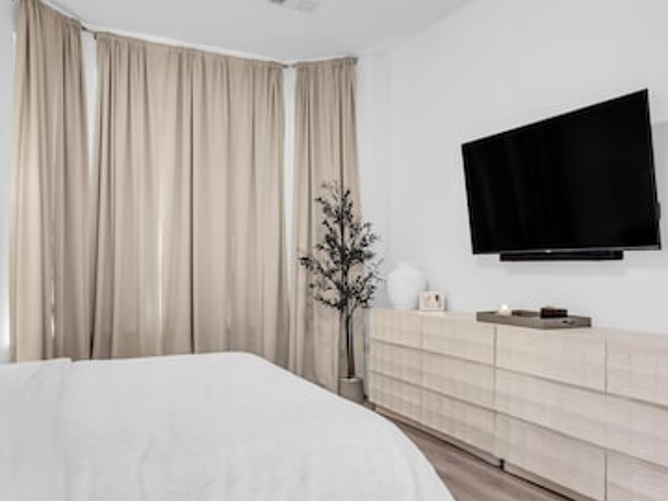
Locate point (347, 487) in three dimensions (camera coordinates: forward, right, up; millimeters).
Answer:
(1474, 37, -614)

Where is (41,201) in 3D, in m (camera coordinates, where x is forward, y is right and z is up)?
(3.79, -1.90, 0.32)

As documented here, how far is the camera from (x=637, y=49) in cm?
279

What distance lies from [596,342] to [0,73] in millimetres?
3849

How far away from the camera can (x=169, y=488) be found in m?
1.33

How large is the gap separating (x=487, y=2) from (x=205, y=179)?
2395 millimetres

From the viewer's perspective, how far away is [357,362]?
15.4 ft

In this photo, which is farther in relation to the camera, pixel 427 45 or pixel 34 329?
pixel 427 45

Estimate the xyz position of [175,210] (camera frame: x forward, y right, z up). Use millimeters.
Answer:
(4376, -1195, 297)

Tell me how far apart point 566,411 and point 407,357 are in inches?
53.4

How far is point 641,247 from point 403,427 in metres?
2.03

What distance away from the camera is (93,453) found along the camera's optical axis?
142 cm

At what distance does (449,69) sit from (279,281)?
6.83 ft

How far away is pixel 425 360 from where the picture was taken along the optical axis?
3662 mm

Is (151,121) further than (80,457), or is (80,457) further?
(151,121)

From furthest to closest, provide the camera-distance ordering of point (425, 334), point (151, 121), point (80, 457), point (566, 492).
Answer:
point (151, 121), point (425, 334), point (566, 492), point (80, 457)

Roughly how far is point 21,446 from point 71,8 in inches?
133

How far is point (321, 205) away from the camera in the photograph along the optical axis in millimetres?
4809

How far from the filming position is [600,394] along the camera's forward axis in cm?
249

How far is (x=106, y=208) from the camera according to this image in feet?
13.6

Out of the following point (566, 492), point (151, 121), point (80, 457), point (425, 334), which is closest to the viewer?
point (80, 457)

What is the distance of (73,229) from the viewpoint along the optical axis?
13.0 feet
